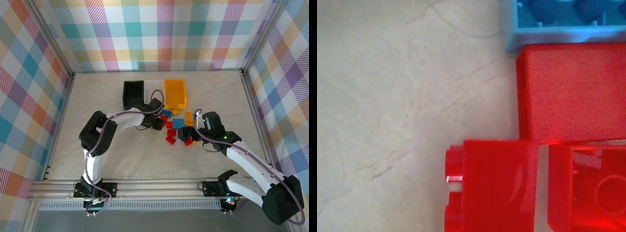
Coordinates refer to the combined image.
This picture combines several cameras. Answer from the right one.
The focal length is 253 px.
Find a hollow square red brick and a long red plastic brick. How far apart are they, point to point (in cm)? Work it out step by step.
Hollow square red brick: pixel (605, 195), depth ≈ 7.8 cm
Long red plastic brick: pixel (493, 224), depth ≈ 6.5 cm
Difference across the image ≈ 3.5 cm
Depth difference = 7.8 - 6.5 = 1.3 cm
Distance = √(difference across the image² + depth difference²) = √(3.5² + 1.3²) = 3.7 cm
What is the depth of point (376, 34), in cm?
8.7
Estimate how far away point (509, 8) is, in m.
0.077
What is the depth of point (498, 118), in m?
0.094
